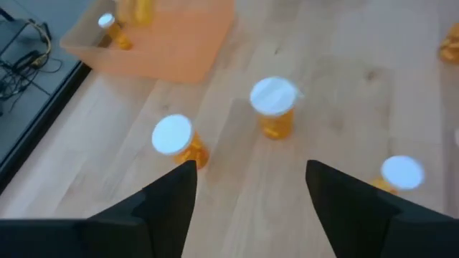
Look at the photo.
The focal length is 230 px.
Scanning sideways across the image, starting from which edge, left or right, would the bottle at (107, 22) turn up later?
right
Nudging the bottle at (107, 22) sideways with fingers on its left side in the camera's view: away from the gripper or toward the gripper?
toward the gripper
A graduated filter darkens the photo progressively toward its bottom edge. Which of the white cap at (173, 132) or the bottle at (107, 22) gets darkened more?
the white cap
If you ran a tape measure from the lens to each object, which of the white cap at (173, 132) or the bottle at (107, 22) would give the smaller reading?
the white cap
